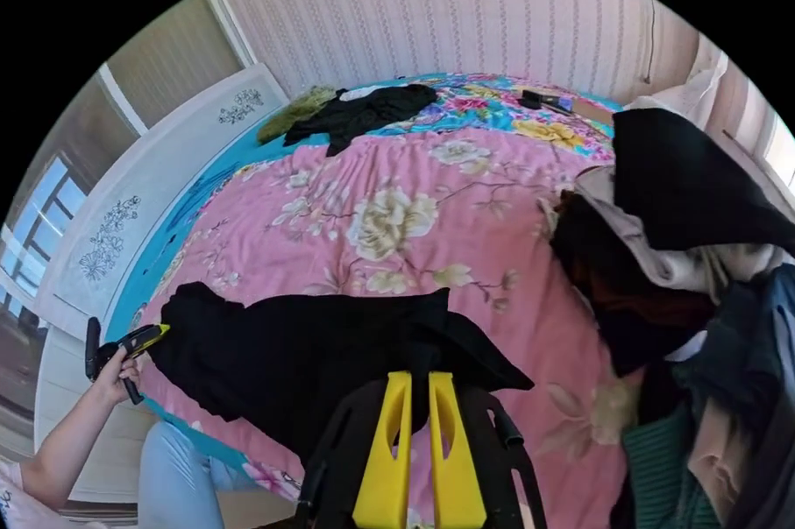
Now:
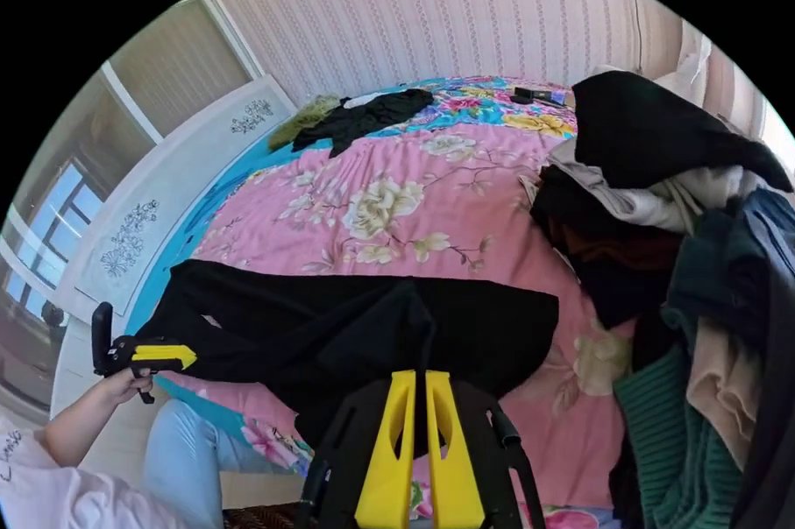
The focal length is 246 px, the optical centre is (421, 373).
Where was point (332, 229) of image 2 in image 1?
[335, 244]
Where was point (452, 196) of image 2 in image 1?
[470, 217]
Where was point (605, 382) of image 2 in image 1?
[614, 431]
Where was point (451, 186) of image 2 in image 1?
[468, 204]
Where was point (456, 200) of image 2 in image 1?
[474, 222]
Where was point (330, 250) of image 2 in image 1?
[335, 270]
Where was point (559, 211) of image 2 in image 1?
[590, 258]
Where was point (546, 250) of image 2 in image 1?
[566, 288]
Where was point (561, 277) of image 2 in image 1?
[581, 321]
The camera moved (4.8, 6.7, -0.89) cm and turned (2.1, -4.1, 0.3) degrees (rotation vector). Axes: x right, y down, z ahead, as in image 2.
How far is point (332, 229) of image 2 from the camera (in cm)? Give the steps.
In image 1: (335, 244)
Lens distortion: too large to triangulate
Estimated depth ≈ 42.0 cm
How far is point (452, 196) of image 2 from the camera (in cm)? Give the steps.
In image 1: (470, 217)
Lens distortion: too large to triangulate
Estimated depth ≈ 36.2 cm
